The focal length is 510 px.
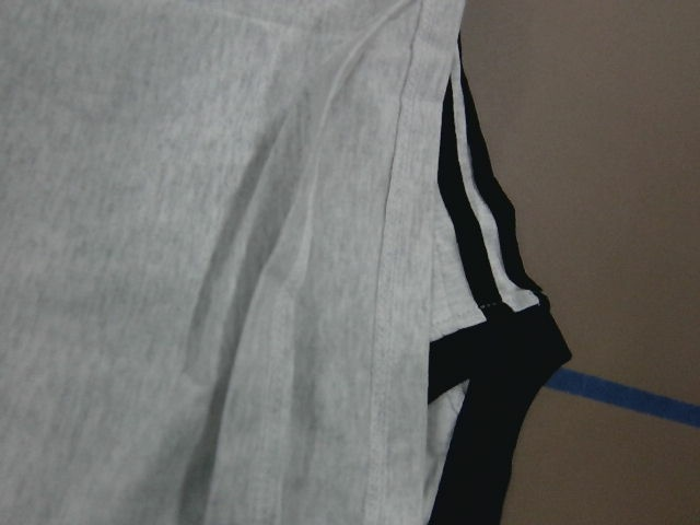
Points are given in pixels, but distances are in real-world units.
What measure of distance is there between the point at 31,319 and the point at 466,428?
148 mm

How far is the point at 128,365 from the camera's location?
0.497 feet

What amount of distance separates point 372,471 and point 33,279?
0.121 meters

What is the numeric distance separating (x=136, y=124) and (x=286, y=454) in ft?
0.391

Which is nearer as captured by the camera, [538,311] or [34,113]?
[34,113]

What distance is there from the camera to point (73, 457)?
0.141 m

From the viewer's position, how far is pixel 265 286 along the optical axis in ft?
0.552

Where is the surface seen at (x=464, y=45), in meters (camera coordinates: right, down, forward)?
(0.051, -0.098, 0.230)

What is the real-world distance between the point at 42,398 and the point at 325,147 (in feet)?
0.400

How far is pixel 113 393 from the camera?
14.8 centimetres

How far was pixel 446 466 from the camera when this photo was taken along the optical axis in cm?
18.0

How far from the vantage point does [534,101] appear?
23.7 centimetres

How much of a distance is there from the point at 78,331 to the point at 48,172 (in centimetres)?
5.1

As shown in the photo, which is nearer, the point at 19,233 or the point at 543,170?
the point at 19,233

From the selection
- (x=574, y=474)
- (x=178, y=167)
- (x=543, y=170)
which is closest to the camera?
(x=178, y=167)

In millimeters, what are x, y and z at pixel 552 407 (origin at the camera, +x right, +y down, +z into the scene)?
(81, 59, 202)

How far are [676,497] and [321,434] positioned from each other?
0.161 meters

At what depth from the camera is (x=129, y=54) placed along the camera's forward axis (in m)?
0.174

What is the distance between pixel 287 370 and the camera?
164 mm

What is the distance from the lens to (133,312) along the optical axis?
6.11 inches

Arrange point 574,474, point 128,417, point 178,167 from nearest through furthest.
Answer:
point 128,417 → point 178,167 → point 574,474

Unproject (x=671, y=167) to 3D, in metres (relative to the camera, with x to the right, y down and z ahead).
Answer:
(0.164, -0.048, 0.258)

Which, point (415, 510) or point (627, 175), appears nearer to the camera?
point (415, 510)
